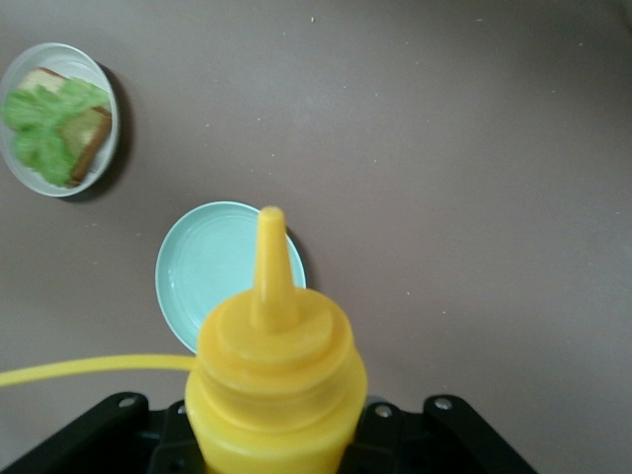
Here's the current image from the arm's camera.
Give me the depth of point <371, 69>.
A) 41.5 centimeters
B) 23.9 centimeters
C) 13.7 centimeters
A) 41.5 centimeters

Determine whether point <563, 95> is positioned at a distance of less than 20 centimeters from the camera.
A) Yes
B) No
B) No

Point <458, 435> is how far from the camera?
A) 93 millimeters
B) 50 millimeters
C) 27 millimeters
A) 93 millimeters

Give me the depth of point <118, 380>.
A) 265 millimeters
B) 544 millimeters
B) 544 millimeters

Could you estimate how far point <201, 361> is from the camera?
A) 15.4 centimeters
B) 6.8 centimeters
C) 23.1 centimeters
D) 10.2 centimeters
D) 10.2 centimeters

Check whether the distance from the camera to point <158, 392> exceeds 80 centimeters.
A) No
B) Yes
A) No

